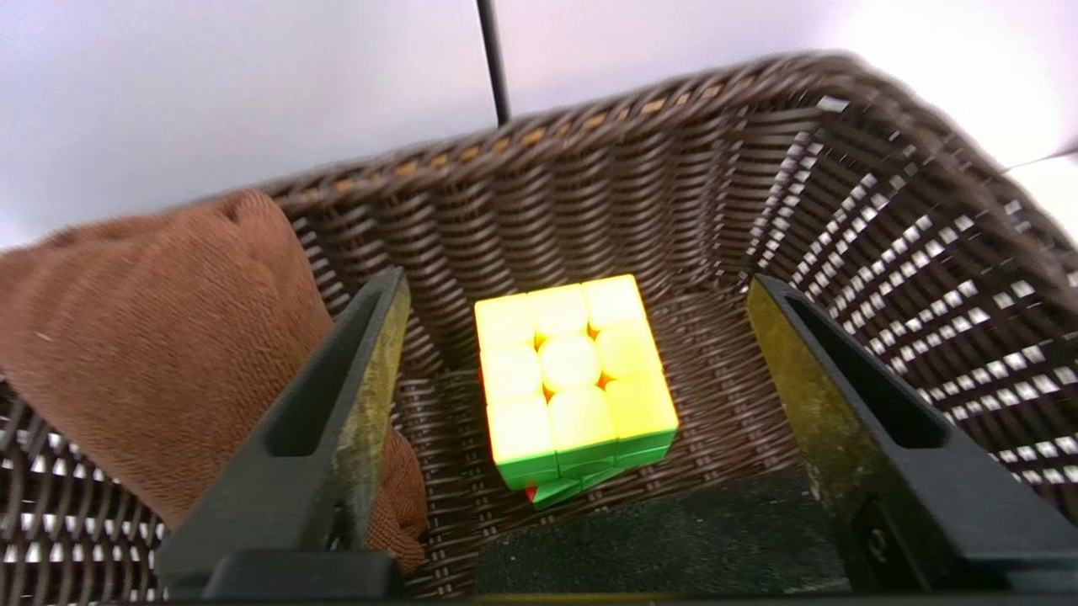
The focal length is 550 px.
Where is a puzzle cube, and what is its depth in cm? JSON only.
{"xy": [582, 415], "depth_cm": 15.9}
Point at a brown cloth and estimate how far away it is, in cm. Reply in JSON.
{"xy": [166, 322], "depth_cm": 11.5}
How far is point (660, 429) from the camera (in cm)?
15.5
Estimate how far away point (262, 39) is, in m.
0.139
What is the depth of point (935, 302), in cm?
17.0
